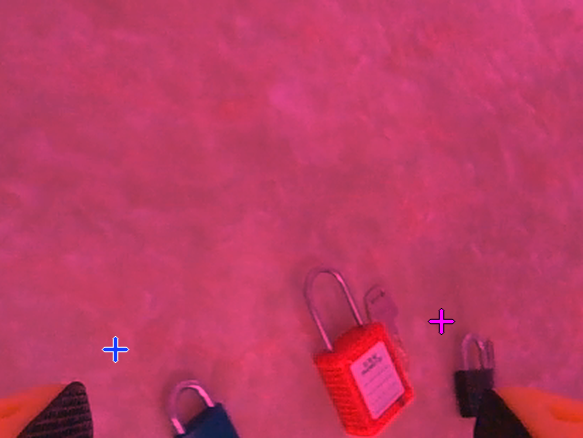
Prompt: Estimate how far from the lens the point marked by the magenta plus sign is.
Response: 36.0 cm

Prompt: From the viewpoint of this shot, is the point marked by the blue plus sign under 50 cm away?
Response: yes

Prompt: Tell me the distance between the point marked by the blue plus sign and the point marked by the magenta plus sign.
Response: 21.5 cm

